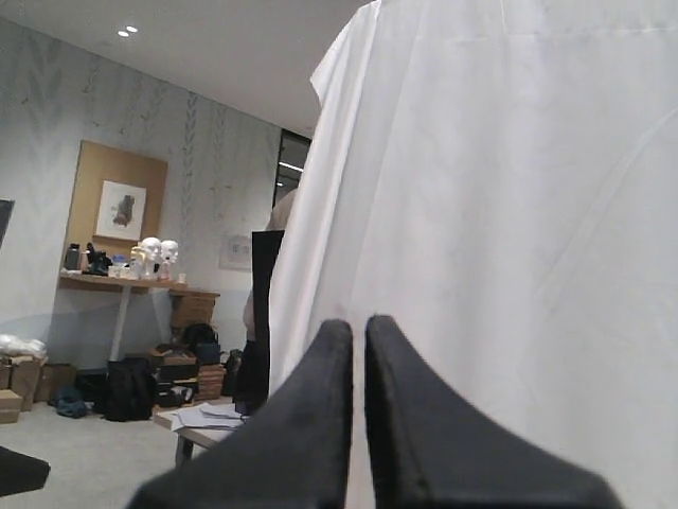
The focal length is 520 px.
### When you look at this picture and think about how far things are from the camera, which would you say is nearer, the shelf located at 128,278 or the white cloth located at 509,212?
white cloth

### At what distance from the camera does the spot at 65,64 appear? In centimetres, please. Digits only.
487.8

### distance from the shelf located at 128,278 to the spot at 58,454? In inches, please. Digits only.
67.8

